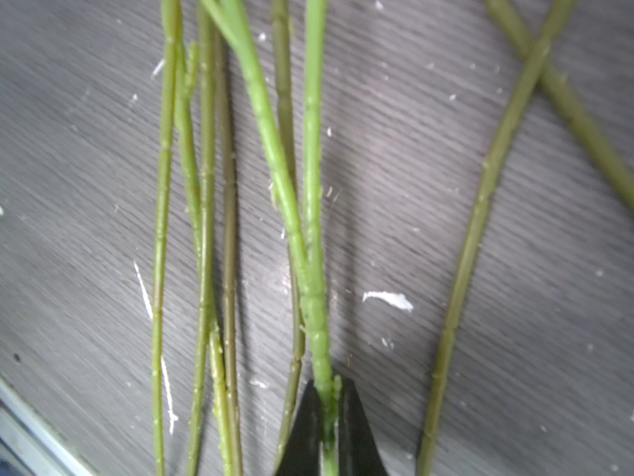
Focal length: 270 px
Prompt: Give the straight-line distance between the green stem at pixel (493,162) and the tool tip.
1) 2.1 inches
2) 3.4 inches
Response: 2

